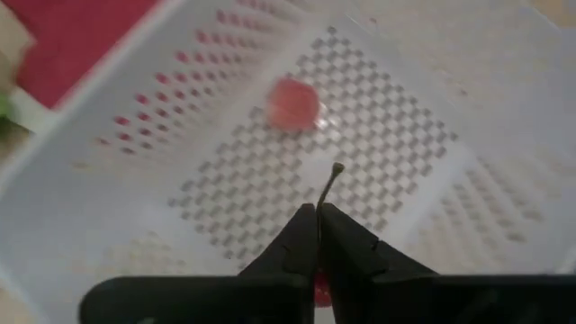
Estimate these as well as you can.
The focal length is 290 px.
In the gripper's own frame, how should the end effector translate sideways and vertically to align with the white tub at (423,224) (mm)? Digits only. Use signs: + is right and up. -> [70, -40]
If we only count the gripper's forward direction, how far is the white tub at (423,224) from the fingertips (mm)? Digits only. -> 55
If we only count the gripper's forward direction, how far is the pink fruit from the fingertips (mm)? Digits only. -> 71
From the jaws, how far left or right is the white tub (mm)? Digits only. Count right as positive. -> 70
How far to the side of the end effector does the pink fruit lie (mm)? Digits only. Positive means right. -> -7
